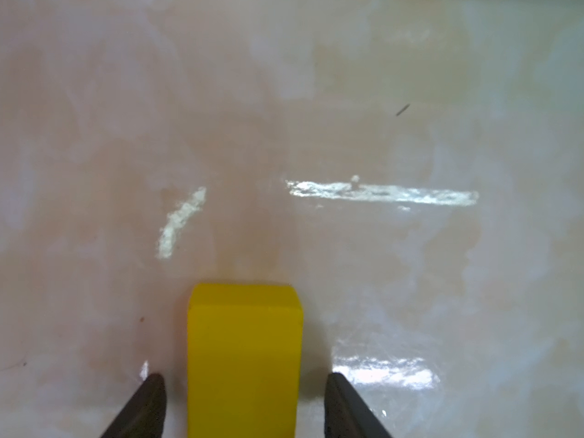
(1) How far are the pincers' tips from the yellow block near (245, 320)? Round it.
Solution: Around 3 centimeters, I'd say.
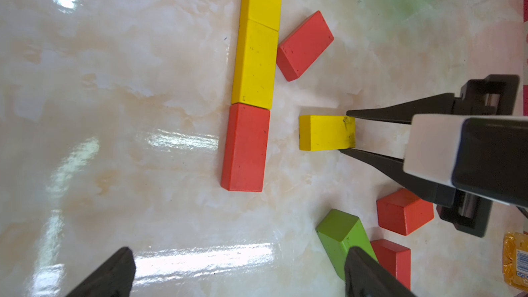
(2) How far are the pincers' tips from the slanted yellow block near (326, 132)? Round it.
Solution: Around 14 centimeters, I'd say.
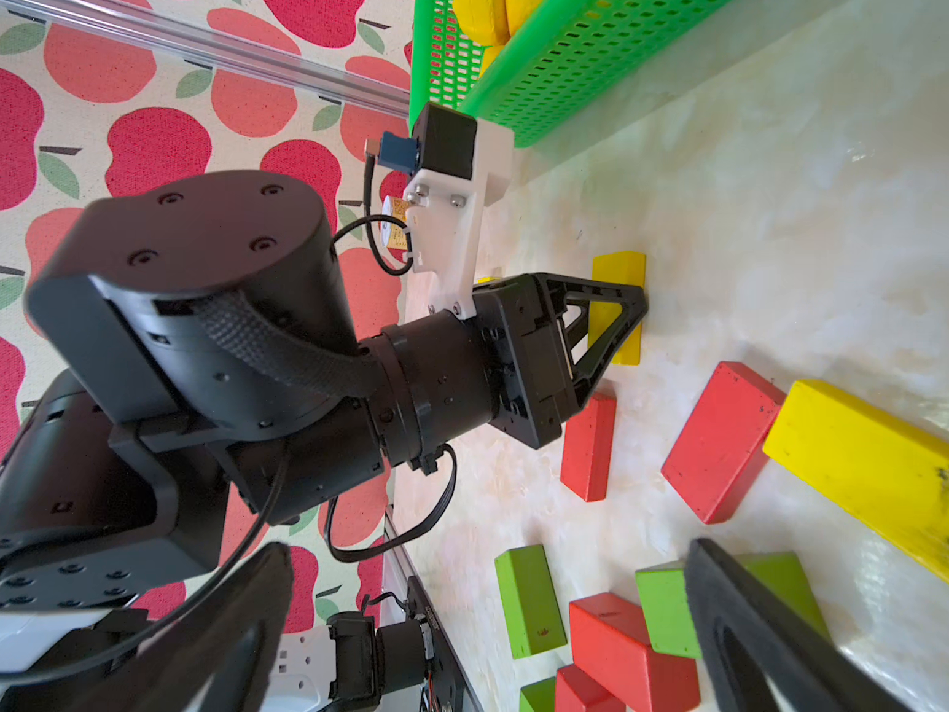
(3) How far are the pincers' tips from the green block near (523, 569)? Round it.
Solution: Around 23 centimeters, I'd say.
